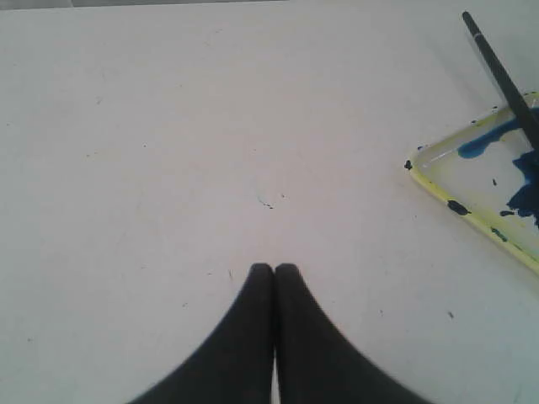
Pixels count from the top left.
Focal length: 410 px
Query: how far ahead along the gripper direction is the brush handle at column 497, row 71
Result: The brush handle at column 497, row 71 is 327 mm ahead.
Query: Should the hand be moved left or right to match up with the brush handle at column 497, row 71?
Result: Right.
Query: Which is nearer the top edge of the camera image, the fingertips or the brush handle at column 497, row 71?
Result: The brush handle at column 497, row 71 is nearer the top of the camera image than the fingertips.
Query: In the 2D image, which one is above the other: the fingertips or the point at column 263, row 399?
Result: The fingertips appear above the point at column 263, row 399 in the 2D image.
